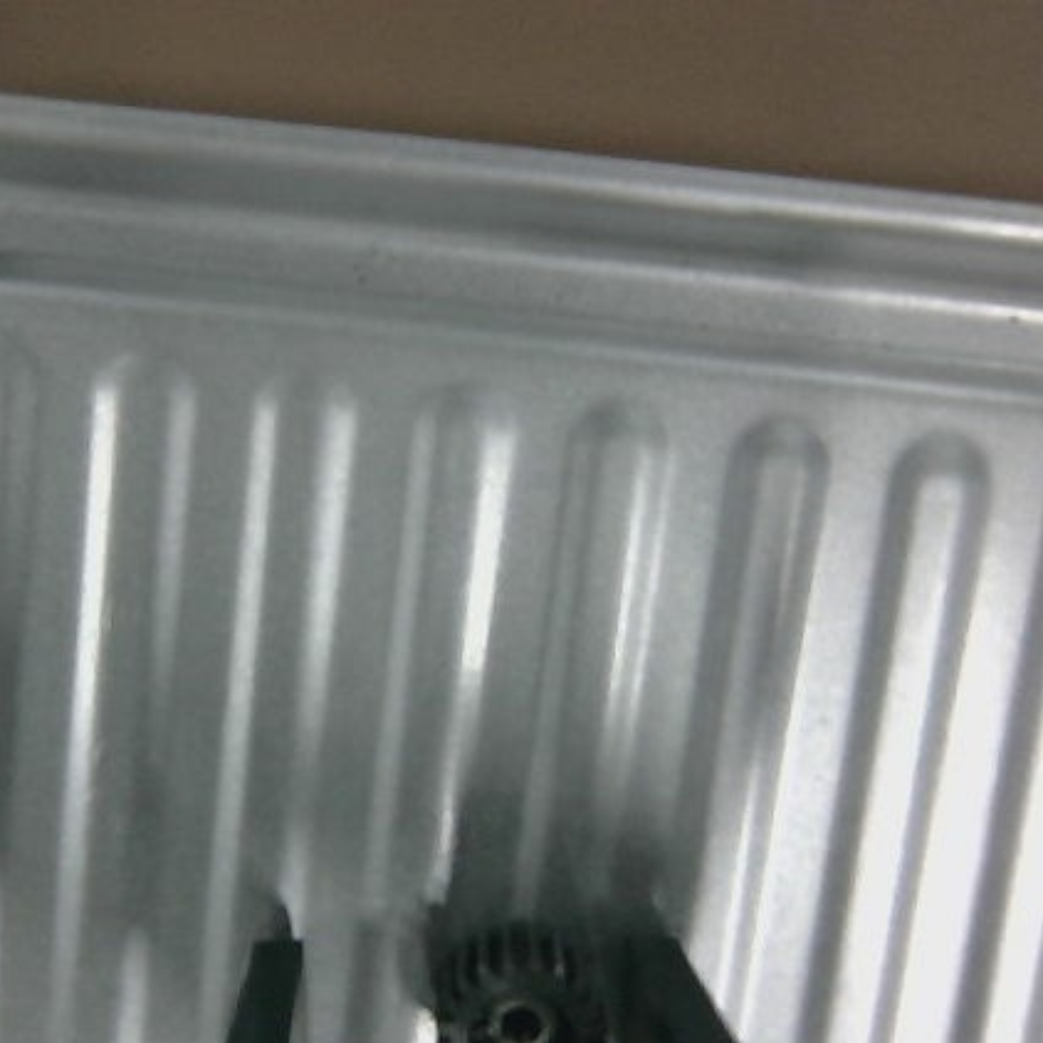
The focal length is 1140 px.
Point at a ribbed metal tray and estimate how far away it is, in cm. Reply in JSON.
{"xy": [228, 517], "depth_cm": 14.7}
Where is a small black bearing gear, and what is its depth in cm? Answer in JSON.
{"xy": [517, 1014], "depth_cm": 14.5}
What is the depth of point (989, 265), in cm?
13.7
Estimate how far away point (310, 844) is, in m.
0.15
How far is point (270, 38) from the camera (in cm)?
14.2
